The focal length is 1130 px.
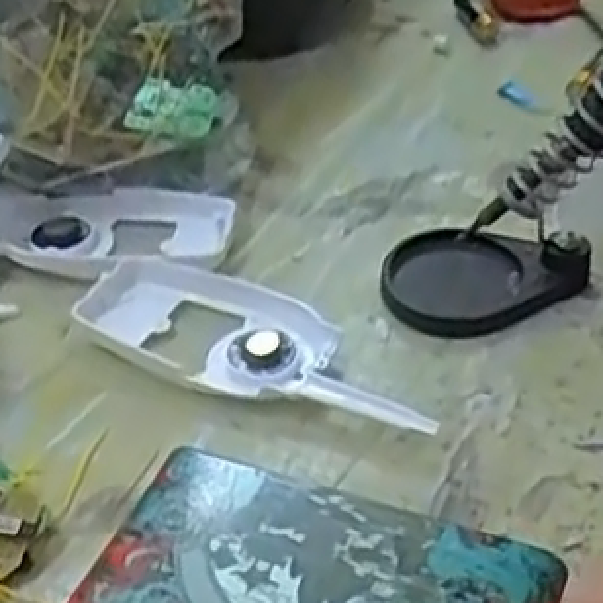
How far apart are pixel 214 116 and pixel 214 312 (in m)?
0.120

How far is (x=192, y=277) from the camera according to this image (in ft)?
1.694

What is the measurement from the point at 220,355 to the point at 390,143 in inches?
7.70

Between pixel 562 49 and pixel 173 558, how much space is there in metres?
0.490

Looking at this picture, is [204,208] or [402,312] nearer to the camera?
[402,312]

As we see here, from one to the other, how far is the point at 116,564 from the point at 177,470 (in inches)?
1.37

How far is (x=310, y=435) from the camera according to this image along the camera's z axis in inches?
18.13

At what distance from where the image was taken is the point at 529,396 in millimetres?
462

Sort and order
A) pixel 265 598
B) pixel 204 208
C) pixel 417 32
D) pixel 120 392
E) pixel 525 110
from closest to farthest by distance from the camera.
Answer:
pixel 265 598 < pixel 120 392 < pixel 204 208 < pixel 525 110 < pixel 417 32

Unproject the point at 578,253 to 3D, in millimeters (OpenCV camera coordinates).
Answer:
(126, -22, 509)

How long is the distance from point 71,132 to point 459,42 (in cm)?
26.8

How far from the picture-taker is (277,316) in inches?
19.83

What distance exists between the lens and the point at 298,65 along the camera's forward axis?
69.8 cm

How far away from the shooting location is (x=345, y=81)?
2.285 ft

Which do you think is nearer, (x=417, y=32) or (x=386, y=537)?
(x=386, y=537)

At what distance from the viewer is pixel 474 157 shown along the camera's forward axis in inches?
23.94

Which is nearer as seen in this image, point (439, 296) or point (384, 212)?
point (439, 296)

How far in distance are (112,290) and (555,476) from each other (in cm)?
21.6

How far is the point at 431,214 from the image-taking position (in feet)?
1.864

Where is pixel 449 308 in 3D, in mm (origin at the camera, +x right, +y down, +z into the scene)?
(66, 3, 500)

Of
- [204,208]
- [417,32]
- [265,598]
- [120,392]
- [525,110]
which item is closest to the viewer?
[265,598]

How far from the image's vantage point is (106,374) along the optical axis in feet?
1.614

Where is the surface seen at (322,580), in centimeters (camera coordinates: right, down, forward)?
(0.5, 7.1, 28.4)
